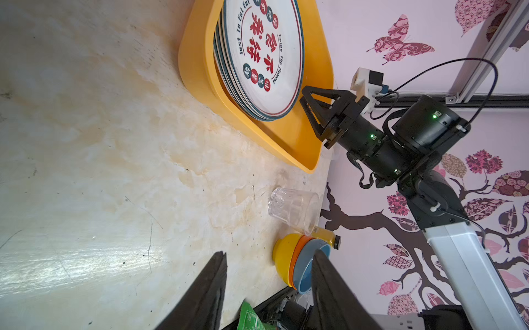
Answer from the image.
Tell me the gap between the fingertips and the blue bowl located at x=302, y=277. Answer in mm.

Approximately 358 mm.

Move the jaws to point at the top plate located at x=263, y=32: how far each way, in mm?

Just 1 mm left and 119 mm up.

Operator question: is the yellow plastic bin located at x=285, y=135 on the right of the gripper?

Yes.

